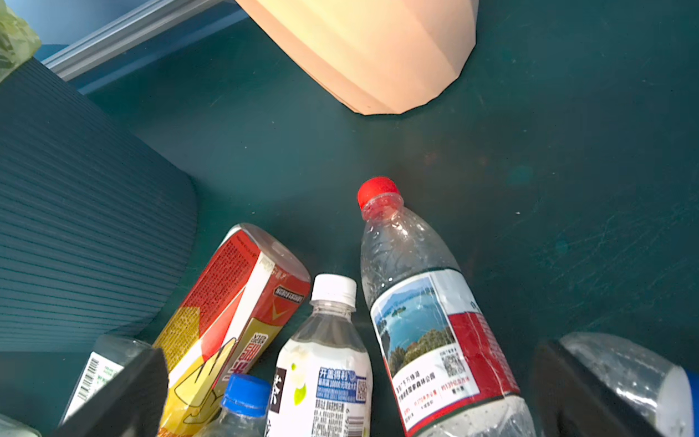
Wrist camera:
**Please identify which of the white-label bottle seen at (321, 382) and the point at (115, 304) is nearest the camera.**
The white-label bottle seen at (321, 382), it seems.

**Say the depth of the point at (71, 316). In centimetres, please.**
That's 30.7 cm.

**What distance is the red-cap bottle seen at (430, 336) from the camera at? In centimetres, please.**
It's roughly 20.1 cm from the lens.

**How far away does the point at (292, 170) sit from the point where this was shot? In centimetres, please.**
That's 36.7 cm.

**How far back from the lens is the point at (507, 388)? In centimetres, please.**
Roughly 19.1 cm from the viewpoint.

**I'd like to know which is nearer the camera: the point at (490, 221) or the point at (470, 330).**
The point at (470, 330) is in front.

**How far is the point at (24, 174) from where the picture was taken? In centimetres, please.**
Its depth is about 24.0 cm.

